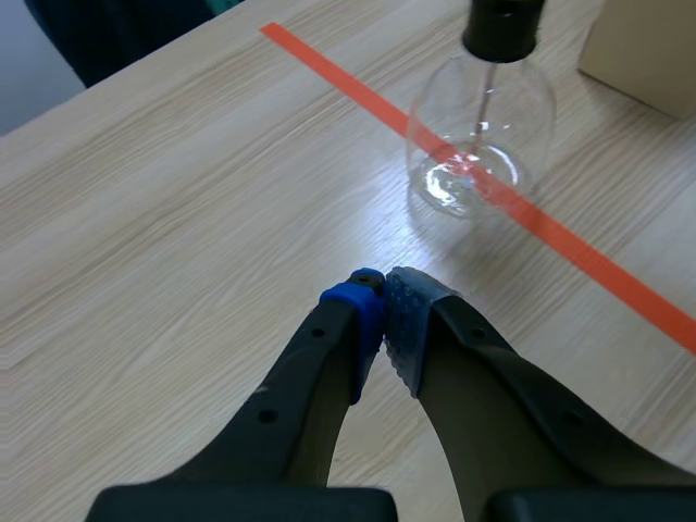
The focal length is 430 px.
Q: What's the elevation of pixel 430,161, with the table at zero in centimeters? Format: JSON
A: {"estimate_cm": 4.9}
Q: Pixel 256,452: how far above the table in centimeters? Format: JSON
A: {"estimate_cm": 20.4}
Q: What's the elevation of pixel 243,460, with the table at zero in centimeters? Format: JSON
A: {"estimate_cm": 20.5}
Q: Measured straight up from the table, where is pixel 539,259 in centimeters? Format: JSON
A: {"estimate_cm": 0.0}
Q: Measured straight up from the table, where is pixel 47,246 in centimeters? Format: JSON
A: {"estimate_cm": 0.0}
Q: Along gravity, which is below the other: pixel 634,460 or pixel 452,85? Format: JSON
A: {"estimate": "pixel 452,85"}
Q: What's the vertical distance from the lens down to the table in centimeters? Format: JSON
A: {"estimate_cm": 26.8}
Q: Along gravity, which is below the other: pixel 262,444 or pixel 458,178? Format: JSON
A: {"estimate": "pixel 458,178"}
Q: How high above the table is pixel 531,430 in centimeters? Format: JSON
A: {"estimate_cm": 19.3}
